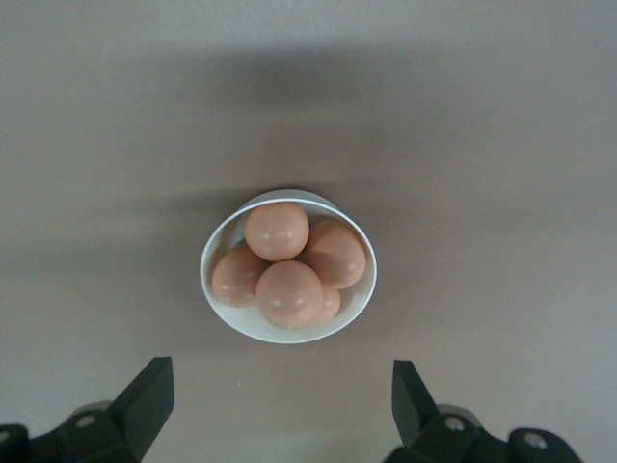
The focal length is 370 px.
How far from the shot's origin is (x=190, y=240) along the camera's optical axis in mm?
285

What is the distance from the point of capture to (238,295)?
0.247 m

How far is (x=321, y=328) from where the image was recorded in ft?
0.911

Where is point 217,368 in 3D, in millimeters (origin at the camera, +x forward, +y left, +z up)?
(353, 89, -129)

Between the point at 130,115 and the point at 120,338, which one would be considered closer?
the point at 130,115

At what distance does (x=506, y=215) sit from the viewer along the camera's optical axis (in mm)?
290

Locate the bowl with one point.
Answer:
[288, 334]

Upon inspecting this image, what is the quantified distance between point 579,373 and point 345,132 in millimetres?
359

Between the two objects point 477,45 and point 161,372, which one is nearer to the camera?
point 161,372

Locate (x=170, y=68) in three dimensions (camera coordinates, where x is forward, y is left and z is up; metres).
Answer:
(0.228, 0.087, 0.101)

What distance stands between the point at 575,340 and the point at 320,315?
27.2 centimetres

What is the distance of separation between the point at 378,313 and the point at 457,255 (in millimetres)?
84

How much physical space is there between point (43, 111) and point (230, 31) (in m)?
0.131

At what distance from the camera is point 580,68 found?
0.240 meters

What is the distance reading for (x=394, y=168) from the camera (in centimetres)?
26.7

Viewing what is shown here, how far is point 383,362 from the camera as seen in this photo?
1.181 feet

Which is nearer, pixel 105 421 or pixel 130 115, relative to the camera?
pixel 105 421

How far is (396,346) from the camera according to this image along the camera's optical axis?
35.1 cm
